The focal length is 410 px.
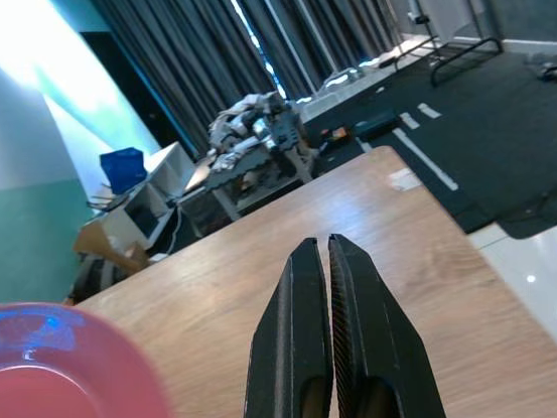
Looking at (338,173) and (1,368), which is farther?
(338,173)

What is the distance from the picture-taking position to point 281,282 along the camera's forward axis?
0.286 feet

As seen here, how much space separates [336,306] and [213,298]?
1.331 feet

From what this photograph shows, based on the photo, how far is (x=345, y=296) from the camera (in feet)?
0.26

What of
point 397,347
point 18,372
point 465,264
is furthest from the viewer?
point 465,264

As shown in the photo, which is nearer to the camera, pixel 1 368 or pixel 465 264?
pixel 1 368

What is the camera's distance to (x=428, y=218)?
373mm

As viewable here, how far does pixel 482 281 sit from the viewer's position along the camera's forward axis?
11.01 inches

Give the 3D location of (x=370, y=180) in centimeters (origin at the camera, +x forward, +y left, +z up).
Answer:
(50.3, -11.3, 3.5)

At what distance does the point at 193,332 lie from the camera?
16.88 inches

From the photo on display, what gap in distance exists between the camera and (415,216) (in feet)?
1.27

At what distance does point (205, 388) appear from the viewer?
341 millimetres

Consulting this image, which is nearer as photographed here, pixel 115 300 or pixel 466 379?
pixel 466 379

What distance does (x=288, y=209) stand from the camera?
1.866 ft

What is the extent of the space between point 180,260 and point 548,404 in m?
0.51

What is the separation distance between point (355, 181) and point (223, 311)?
230 mm

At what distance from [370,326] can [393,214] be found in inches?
13.94

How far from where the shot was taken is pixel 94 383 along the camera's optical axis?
8.73 inches

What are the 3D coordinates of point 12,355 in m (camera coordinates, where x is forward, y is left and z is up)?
(0.227, 0.147, -0.081)

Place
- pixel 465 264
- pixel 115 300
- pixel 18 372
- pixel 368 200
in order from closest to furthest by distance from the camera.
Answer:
1. pixel 18 372
2. pixel 465 264
3. pixel 368 200
4. pixel 115 300

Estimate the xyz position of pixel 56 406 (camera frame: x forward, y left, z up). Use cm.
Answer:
(21.8, 11.7, -10.4)

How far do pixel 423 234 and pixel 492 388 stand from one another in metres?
0.16

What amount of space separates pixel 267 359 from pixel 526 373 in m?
0.20
